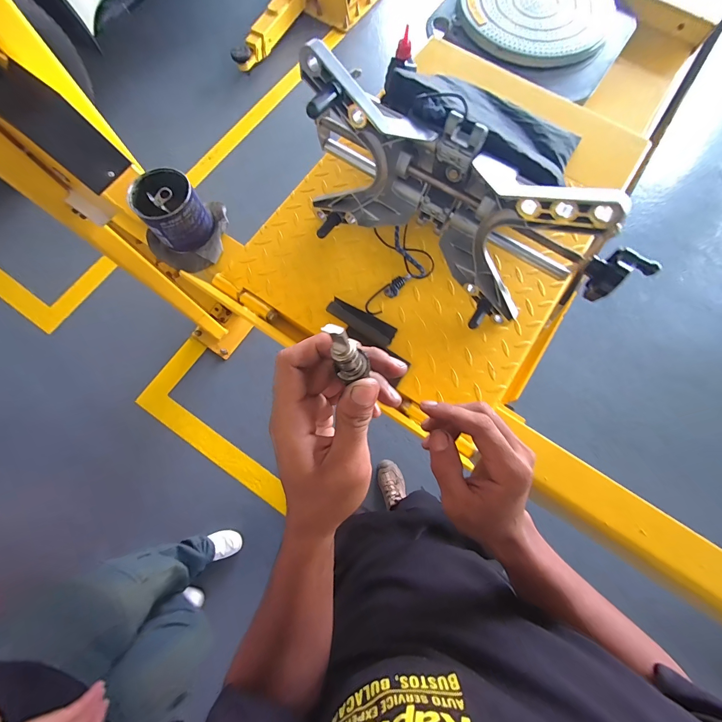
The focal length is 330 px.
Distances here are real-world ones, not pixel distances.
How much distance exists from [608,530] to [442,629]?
1.203ft

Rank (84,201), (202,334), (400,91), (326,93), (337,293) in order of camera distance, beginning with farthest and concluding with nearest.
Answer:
1. (202,334)
2. (84,201)
3. (337,293)
4. (400,91)
5. (326,93)

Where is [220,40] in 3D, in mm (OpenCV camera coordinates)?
(-765, -1751, 1796)

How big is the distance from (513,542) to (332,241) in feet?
1.623

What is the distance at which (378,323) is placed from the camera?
0.510 metres

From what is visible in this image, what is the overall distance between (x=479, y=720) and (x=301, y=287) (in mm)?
519

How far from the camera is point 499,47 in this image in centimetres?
69.6

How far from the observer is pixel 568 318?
5.223ft

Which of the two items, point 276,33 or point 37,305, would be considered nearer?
point 37,305

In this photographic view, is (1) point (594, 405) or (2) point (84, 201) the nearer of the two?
(2) point (84, 201)

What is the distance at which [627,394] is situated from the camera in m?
1.587

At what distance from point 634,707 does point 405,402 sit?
0.355 metres

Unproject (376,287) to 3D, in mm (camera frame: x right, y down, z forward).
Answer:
(25, -122, 549)

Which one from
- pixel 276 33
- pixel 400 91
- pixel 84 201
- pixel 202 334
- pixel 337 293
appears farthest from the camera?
pixel 276 33

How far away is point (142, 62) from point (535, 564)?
8.374 feet

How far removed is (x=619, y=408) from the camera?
5.226 feet

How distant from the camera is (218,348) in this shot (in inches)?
61.23

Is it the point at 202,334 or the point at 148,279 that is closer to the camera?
the point at 148,279

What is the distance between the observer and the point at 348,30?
2012 mm

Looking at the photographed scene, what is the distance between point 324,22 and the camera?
2005 mm

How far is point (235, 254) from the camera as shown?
57.6cm

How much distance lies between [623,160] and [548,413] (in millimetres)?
1268

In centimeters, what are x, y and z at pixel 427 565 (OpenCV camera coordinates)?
(8.3, 25.5, 41.1)
